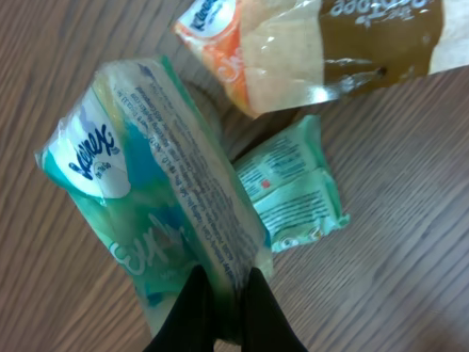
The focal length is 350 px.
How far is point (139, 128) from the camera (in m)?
0.079
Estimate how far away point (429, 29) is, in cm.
19.4
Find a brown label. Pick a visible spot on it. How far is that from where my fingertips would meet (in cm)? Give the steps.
Where the fingertips would meet: at (231, 285), depth ~ 9.5 cm
Brown label: at (381, 15), depth ~ 18.8 cm
Forward = object depth - fingertip depth = 18.8 - 9.5 = 9.3 cm
Right of the fingertips ~ 8.2 cm
Down from the fingertips ~ -11.3 cm
Distance = sqrt(forward**2 + right**2 + down**2) = sqrt(9.3**2 + 8.2**2 + (-11.3)**2) = 16.8 cm
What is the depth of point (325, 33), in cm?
18.9
